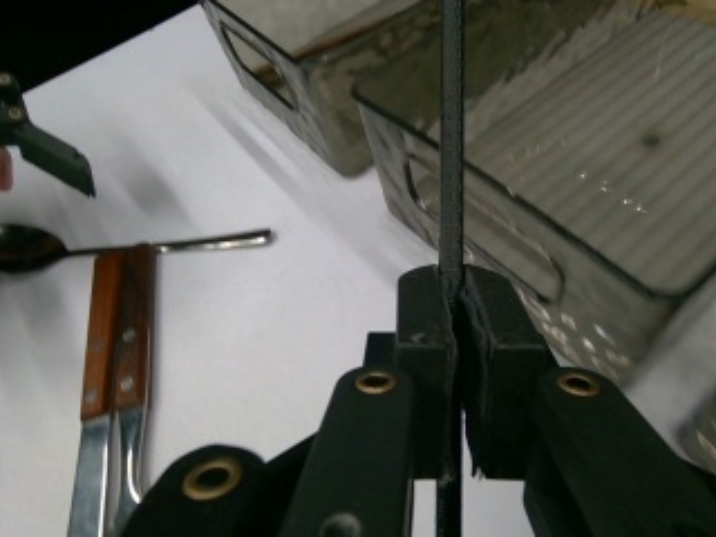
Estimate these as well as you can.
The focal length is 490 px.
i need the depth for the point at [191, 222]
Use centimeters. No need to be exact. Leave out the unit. 30
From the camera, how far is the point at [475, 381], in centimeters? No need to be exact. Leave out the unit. 8
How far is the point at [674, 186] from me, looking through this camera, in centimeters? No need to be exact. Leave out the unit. 23
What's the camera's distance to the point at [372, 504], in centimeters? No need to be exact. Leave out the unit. 5
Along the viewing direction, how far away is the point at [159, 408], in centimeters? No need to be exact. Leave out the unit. 23
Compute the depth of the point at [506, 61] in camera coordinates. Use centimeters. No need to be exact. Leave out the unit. 27
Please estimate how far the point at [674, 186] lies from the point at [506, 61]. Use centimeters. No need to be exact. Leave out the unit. 11
